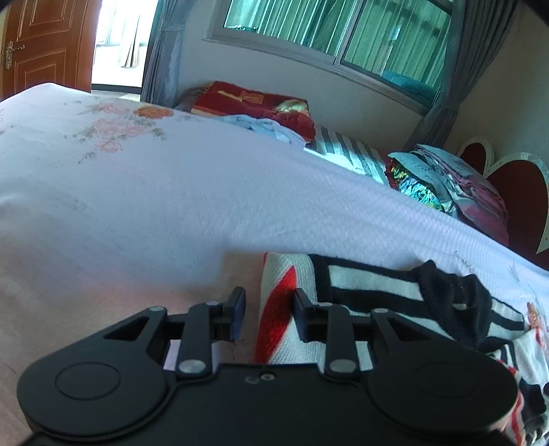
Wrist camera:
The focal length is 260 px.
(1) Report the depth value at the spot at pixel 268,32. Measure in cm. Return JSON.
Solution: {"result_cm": 135.9}
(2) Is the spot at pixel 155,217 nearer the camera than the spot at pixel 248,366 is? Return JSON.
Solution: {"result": false}
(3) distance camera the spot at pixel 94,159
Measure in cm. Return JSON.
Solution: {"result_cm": 21.1}
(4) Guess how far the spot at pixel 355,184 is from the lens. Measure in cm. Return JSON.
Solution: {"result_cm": 33.9}
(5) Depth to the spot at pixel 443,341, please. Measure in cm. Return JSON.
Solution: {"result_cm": 6.2}
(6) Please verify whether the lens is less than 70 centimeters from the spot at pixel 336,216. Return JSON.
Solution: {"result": true}
